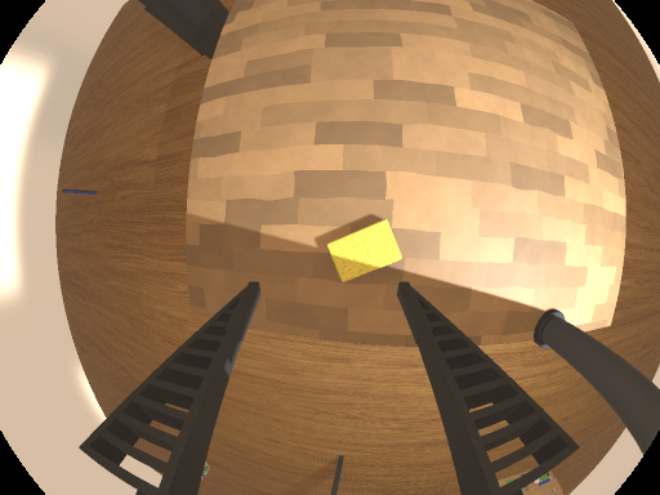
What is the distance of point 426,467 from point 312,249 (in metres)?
1.886

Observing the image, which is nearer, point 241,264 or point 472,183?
point 472,183

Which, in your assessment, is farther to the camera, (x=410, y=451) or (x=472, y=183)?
(x=410, y=451)

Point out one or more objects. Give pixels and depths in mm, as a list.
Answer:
- sponge [364,250]: 377 mm

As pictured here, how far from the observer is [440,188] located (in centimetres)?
37.0

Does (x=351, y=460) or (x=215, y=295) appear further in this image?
(x=351, y=460)

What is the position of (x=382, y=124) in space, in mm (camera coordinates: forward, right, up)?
(377, 94, 223)

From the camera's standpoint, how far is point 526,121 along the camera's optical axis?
31.6 centimetres

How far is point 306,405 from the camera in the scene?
116.5 cm

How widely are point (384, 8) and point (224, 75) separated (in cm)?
42.3

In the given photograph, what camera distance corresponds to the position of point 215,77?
0.427 metres

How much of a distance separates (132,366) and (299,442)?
1779 mm

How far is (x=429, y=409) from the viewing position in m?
1.036

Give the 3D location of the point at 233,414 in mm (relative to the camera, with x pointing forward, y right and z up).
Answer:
(1288, -690, -1199)

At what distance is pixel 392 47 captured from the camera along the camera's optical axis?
13.88 inches

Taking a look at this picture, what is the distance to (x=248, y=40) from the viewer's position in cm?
40.4

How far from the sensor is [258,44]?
0.401 m

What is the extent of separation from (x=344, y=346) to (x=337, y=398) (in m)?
0.365
